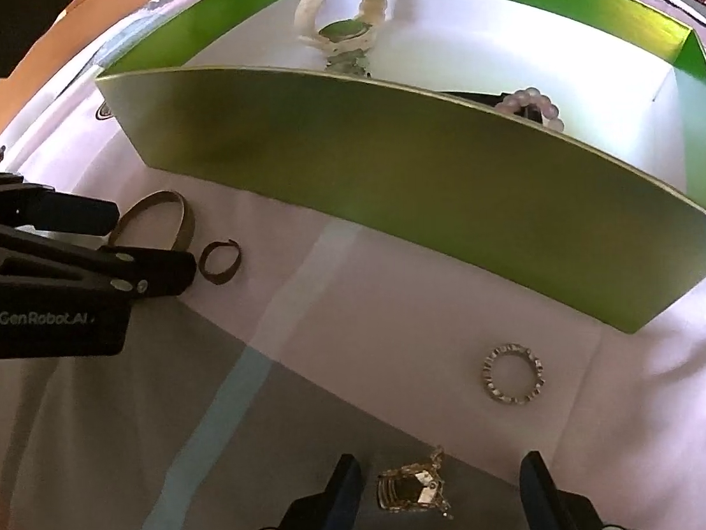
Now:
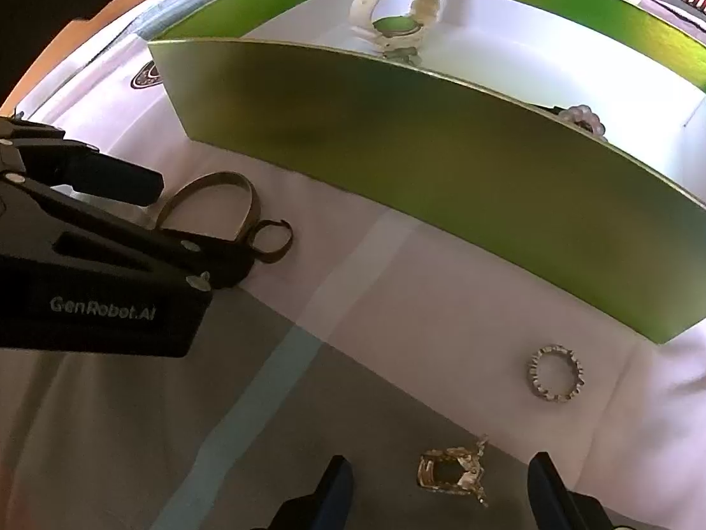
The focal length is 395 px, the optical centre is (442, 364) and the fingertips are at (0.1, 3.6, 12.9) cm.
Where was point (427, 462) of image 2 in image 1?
[385, 481]
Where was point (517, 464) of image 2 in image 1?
[479, 472]
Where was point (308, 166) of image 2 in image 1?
[256, 184]
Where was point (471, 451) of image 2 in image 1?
[426, 465]
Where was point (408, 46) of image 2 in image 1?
[355, 49]
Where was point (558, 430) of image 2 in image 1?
[520, 433]
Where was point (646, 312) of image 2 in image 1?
[612, 300]
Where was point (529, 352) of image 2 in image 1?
[482, 354]
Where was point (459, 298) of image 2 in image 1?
[406, 303]
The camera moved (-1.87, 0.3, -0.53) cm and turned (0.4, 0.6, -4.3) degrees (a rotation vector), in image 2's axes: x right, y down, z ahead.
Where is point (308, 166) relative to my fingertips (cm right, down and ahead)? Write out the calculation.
Same point in image 1: (256, 184)
Lens distortion: too large to triangulate
Depth ≈ 15.1 cm
Right of the camera ≈ -5.9 cm
Down from the camera ≈ -8.7 cm
Offset = (right, down, depth) − fingertips = (-5.9, -8.7, 15.1) − (0.1, 3.6, 12.9) = (-6.0, -12.3, 2.2) cm
Would the fingertips close on that exact spot? no
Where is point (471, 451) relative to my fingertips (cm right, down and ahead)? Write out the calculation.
Same point in image 1: (426, 465)
Lens distortion: small
Corrected for the turn = (426, 465) rotated by (-0.4, -0.6, 4.3) degrees = (414, 466)
Disparity in x = 414 − 471 = -57 px
Pixels from centre = 414 − 442 = -28 px
Depth = (focal length × move right − pixels from centre × move ahead) / disparity = (395 × (-1.87) − (-28) × (-0.53)) / (-57) = (-738.65 − 14.84) / (-57) = -753.49 / (-57) = 13.2 cm
Right of the camera = (x − centre x) × depth / focal length = (471 − 442) × 13.2 / 395 = 1.0 cm
Down from the camera = (y − centre y) × depth / focal length = (451 − 364) × 13.2 / 395 = 2.9 cm
Offset = (right, down, depth) − fingertips = (1.0, 2.9, 13.2) − (0.1, 3.6, 12.9) = (0.9, -0.7, 0.3) cm
Would the fingertips close on that exact spot? yes
